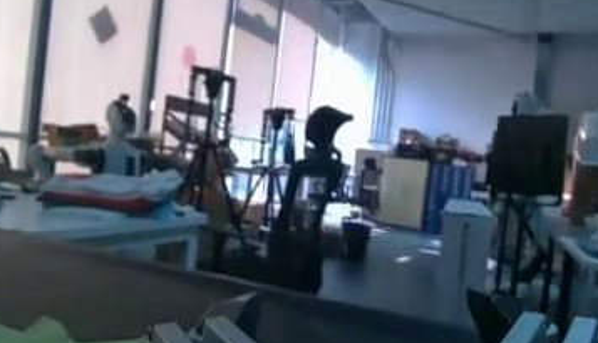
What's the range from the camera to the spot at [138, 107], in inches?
214.3in
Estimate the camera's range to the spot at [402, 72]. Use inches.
306.1in
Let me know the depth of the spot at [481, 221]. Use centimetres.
127.3cm
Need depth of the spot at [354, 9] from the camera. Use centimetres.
778.7cm
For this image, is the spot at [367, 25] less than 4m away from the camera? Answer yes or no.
No
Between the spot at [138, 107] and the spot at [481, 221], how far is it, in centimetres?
467.0cm
